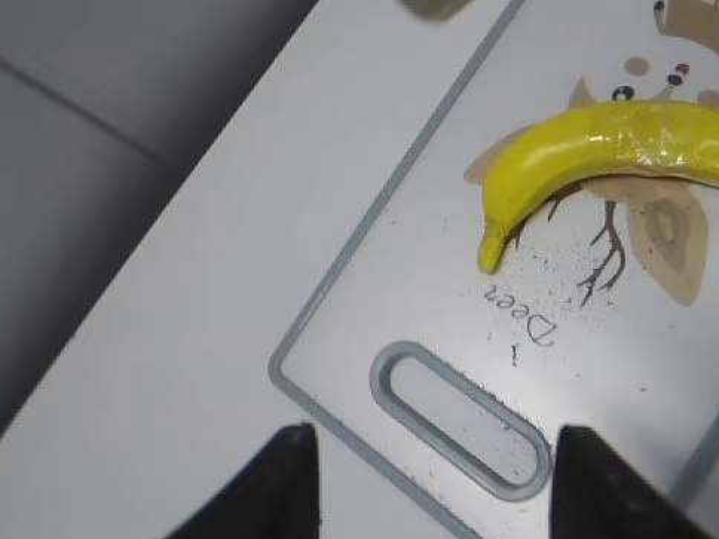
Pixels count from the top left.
Q1. What is the vertical displacement of the plastic banana from the gripper axis in the gripper's own frame? A rough figure will do.
A1. 17mm up.

Q2. Approach-axis distance from fingertips to the plastic banana, please.
(A) 248mm
(B) 116mm
A2. A

Q3. Horizontal alignment with the plastic banana requires moving which way, left or right?
(A) right
(B) left
A3. A

